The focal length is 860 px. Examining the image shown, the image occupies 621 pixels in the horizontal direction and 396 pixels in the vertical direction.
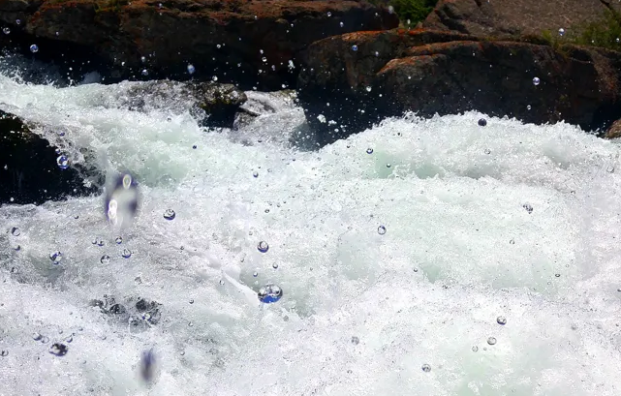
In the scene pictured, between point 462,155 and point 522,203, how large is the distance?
1081 mm

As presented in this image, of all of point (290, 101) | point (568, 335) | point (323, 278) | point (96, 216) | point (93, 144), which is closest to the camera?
point (568, 335)

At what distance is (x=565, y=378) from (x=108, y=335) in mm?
2710

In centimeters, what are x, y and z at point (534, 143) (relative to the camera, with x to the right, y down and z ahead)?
(204, -49, 776)

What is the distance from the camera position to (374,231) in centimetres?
641

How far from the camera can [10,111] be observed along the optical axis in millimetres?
9522

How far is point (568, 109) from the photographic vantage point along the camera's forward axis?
30.7 ft

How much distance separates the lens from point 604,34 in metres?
10.8

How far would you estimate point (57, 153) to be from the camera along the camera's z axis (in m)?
8.37

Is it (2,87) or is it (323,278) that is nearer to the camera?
(323,278)

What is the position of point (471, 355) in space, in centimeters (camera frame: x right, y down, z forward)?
(83, 81, 434)

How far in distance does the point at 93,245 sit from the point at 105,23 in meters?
5.48

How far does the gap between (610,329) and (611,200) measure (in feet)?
6.37

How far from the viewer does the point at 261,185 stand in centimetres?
789

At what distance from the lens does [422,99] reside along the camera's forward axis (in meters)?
9.07

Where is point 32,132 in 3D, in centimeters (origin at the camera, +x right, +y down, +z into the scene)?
(-252, -58, 825)

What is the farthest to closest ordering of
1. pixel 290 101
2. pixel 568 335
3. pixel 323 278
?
pixel 290 101
pixel 323 278
pixel 568 335

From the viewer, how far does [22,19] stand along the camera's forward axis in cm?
1220

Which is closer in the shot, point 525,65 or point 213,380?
point 213,380

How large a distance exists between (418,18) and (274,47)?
3.82 metres

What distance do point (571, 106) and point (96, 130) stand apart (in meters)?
5.05

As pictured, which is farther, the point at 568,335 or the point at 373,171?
the point at 373,171

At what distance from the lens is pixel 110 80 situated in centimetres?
1150
